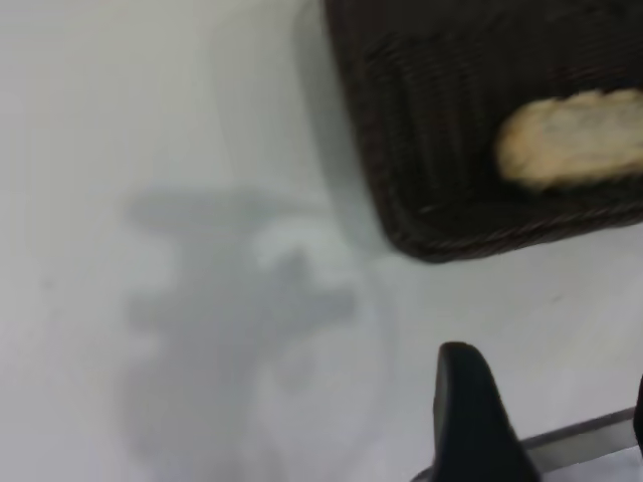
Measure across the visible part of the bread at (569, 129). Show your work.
Real size ≈ 5.8 cm
Edges: (565, 99), (578, 184)
Size in the image = √((578 − 565)² + (184 − 99)²) = 86 px
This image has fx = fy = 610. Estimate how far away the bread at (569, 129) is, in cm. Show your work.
Depth = focal length × real size / size in the image = 610 × 5.8 / 86 = 41.1 cm
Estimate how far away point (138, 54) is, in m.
0.437
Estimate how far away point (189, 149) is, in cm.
44.4
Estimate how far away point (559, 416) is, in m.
0.490
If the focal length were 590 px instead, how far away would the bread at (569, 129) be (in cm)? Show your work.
Depth = focal length × real size / size in the image = 590 × 5.8 / 86 = 39.8 cm
